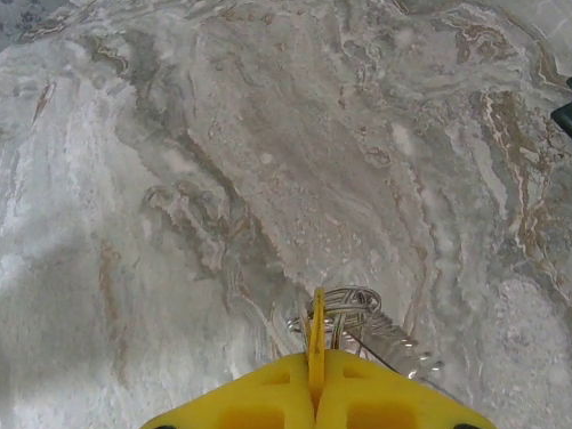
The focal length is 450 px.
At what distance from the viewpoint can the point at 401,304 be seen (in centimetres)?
30.5

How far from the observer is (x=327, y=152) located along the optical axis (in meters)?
0.37

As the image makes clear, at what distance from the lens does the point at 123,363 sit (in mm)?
334

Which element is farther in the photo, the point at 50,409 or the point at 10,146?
the point at 10,146

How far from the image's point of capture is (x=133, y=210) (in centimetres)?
38.9

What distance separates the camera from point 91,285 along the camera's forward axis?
1.205 feet

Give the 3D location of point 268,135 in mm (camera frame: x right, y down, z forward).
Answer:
(-15, -69, 390)

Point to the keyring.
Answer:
[340, 301]

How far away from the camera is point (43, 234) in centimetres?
40.1

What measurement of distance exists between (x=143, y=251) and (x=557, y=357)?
30.9cm

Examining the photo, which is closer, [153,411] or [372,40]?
[153,411]

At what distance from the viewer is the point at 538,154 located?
1.070ft

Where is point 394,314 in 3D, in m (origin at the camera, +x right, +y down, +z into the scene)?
(0.075, 0.069, 0.303)

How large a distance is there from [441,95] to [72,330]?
35.3 centimetres

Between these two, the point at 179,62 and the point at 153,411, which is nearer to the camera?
the point at 153,411

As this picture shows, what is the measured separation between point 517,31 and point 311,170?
222 mm

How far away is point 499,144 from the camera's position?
1.106 feet
